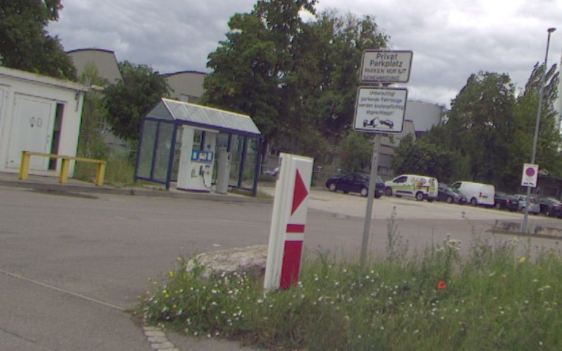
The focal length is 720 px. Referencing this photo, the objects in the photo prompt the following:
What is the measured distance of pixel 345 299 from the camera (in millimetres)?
5750

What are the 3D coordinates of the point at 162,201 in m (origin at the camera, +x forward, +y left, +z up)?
(24.23, 3.77, -0.80)

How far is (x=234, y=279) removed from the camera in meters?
6.93

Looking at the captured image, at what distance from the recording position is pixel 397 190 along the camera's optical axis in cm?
5372

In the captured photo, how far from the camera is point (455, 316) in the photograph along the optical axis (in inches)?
212

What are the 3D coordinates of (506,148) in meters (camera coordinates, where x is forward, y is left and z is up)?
(68.26, -22.14, 2.56)

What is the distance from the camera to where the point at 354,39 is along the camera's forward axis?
70.5 m

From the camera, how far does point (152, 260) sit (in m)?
10.2

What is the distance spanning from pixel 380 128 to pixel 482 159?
213 feet

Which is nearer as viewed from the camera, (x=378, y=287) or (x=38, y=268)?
(x=378, y=287)

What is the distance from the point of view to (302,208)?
6.94m

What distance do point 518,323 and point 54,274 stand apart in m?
5.39

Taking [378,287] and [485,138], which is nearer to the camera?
[378,287]

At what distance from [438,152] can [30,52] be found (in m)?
39.1

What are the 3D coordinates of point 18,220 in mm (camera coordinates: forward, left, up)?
(13489, 4556, -763)

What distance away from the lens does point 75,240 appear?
11360 mm

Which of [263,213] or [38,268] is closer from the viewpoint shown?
[38,268]

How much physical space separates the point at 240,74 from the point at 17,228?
32.4m

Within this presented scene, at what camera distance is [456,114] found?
72168 millimetres

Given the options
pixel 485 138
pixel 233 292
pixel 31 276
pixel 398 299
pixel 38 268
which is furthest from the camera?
pixel 485 138

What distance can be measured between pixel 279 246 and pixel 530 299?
2478mm

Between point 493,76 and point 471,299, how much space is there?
67160 millimetres

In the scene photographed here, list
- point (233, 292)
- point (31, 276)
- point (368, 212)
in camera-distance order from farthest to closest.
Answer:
1. point (368, 212)
2. point (31, 276)
3. point (233, 292)
